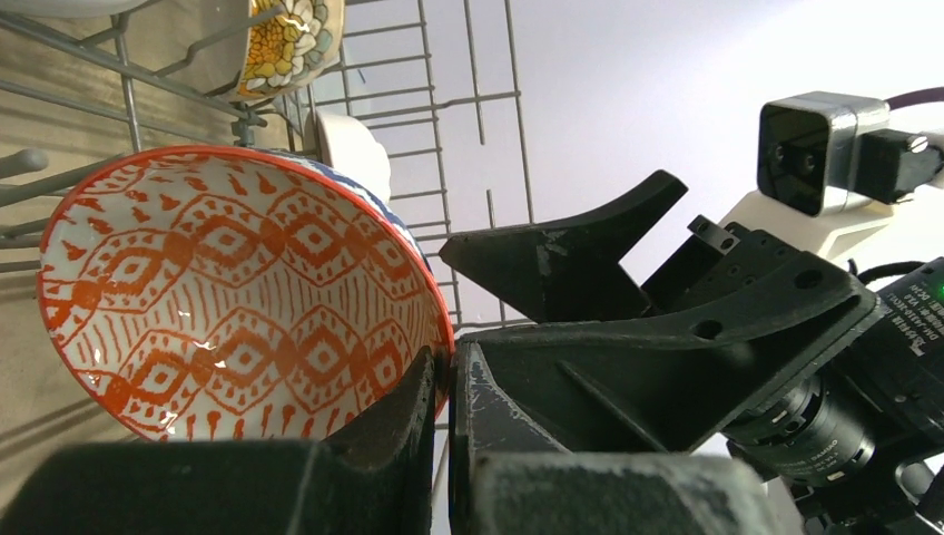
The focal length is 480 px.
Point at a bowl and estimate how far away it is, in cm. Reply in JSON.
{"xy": [244, 307], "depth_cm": 17.0}
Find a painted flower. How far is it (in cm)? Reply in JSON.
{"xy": [283, 36], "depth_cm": 24.9}
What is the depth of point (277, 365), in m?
0.175
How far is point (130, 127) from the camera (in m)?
0.273
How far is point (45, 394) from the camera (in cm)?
21.6
